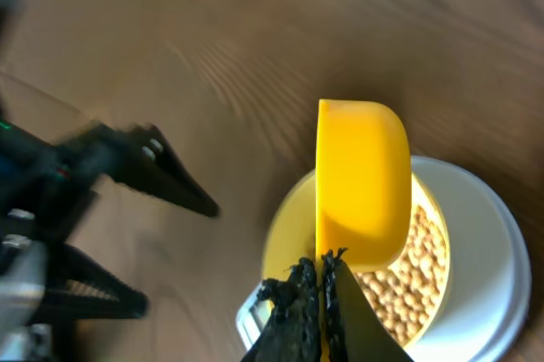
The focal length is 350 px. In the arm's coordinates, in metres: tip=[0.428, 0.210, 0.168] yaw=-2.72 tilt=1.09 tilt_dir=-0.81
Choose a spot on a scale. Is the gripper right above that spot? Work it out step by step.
Scale: at (474, 330)
Where the gripper would land: (441, 342)
Error right in the picture ≈ 0.019 m
Error up in the picture ≈ 0.005 m
Picture right, in the arm's axes = (cos(yaw), sin(yaw)) = (cos(-2.72), sin(-2.72)) = (-0.912, -0.409)
Picture up, in the arm's axes = (-sin(yaw), cos(yaw)) = (0.409, -0.912)
Move = error right × picture right + error up × picture up = 0.019 × (-0.912, -0.409) + 0.005 × (0.409, -0.912) = (-0.015, -0.012) m
New position = tip + move = (0.428, 0.210) + (-0.015, -0.012) = (0.413, 0.198) m
Length of the move = √((-0.015)² + (-0.012)²) = 0.019 m
Lined up (within 0.02 m)? 0.019 < 0.02, so yes
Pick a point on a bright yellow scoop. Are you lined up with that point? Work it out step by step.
Bright yellow scoop: at (363, 156)
Where the gripper would land: (441, 342)
Error right in the picture ≈ 0.016 m, ignoring height (the point only appears left of the landing spot because of the viewpoint)
Error up in the picture ≈ 0.045 m
Picture right, in the arm's axes = (cos(yaw), sin(yaw)) = (cos(-2.72), sin(-2.72)) = (-0.912, -0.409)
Picture up, in the arm's axes = (-sin(yaw), cos(yaw)) = (0.409, -0.912)
Move = error right × picture right + error up × picture up = 0.016 × (-0.912, -0.409) + 0.045 × (0.409, -0.912) = (0.004, -0.048) m
New position = tip + move = (0.428, 0.210) + (0.004, -0.048) = (0.432, 0.162) m
Length of the move = √(0.004² + (-0.048)²) = 0.048 m
Lined up (within 0.02 m)? 0.048 ≥ 0.02, so no
